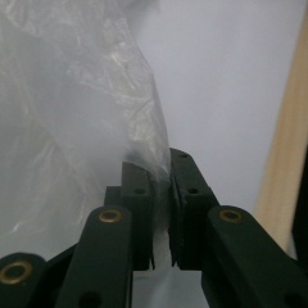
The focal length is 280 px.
Depth to the bag near (17,109), please. Reply in plain English.
The bag near (17,109) sits about 13.5 cm away.
camera to point (59,28) distance pls
Reply in plain English.
Maybe 15.7 cm.
Point (262,14) vs point (222,144), which is nearer the lens? Reply in plain English.
point (222,144)
Is the camera more than 3 cm away from point (106,273)?
Yes.
From where this photo was taken, how far away is point (237,86)? Reply in plain English.
Close to 16.4 cm.
Checking: how far is point (195,77) from my camera right now? Reply in plain English.
16.1 cm.
Find the depth of point (99,19). Reply in plain English.
It's about 15.7 cm away.
